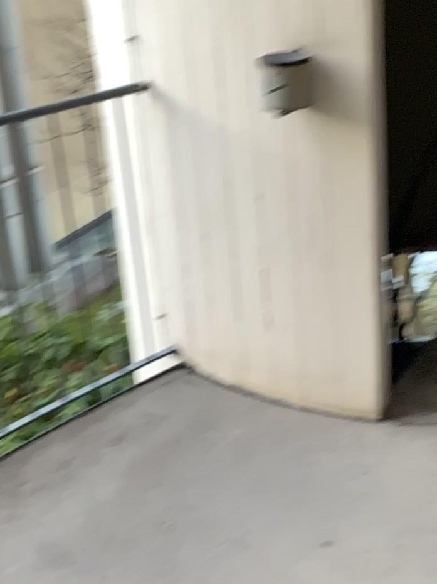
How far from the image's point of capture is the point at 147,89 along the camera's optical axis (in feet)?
11.2

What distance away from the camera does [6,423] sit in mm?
3159

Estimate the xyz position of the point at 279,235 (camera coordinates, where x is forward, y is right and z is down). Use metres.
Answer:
(3.16, 0.19, -0.18)

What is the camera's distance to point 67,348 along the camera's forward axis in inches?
132

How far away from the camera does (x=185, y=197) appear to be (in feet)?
11.2

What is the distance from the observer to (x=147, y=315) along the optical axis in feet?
12.8

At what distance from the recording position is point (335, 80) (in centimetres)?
283

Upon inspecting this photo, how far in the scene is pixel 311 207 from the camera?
3.04 m

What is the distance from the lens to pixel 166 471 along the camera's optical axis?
2965 millimetres

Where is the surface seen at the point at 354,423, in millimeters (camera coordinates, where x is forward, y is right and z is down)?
(3153, 428, 414)

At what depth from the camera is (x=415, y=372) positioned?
137 inches
